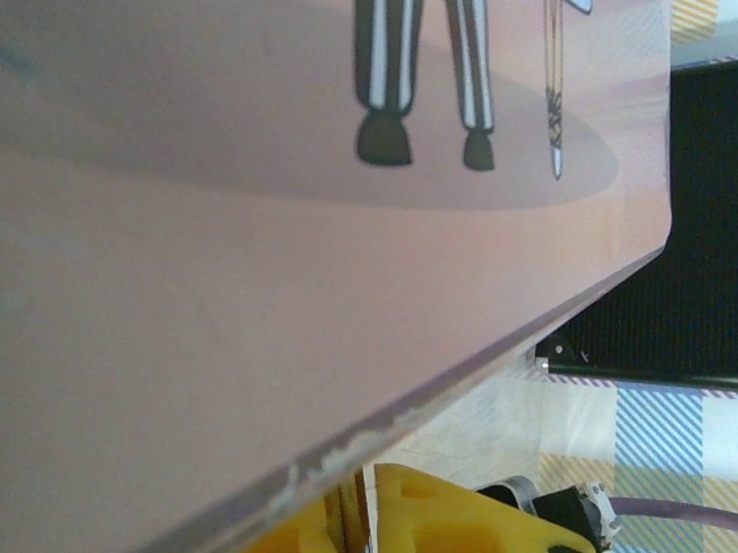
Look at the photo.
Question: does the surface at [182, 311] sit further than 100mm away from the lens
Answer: nope

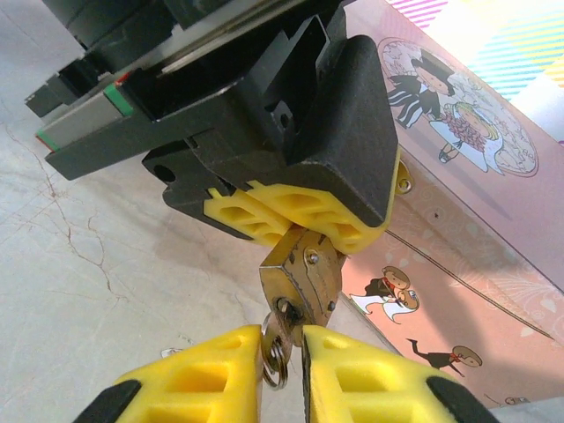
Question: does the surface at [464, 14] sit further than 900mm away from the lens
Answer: nope

